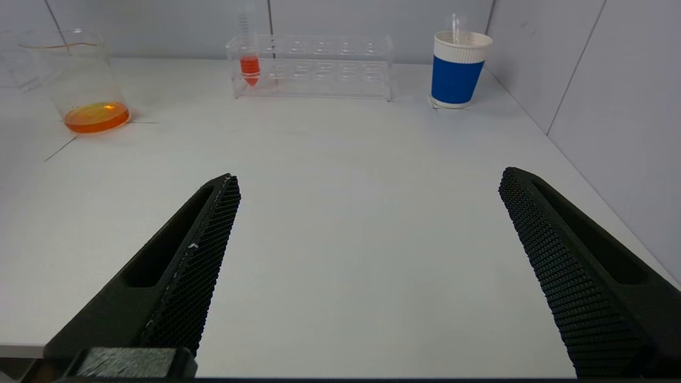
- Depth reading at the point at (300, 241)?
Options: 29.0 centimetres | 57.2 centimetres | 222.3 centimetres | 112.8 centimetres
- 29.0 centimetres
- What's the 3D distance the point at (382, 303) to the point at (393, 119)?
Options: 6.7 centimetres | 28.8 centimetres | 59.5 centimetres | 13.9 centimetres
- 28.8 centimetres
- The point at (393, 119): less than 30 centimetres from camera?
Options: No | Yes
- No
- The point at (246, 347) from the point at (11, 198), distance?
Options: 51.6 centimetres | 29.3 centimetres | 9.5 centimetres | 16.7 centimetres
- 29.3 centimetres
